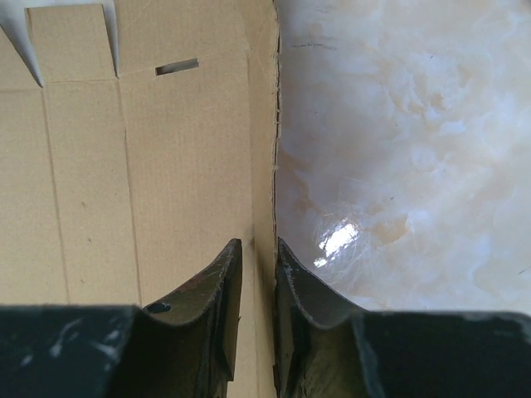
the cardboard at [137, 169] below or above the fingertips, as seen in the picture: above
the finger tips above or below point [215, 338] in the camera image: above
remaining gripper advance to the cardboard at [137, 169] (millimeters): 55
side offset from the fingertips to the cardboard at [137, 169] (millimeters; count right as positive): -71
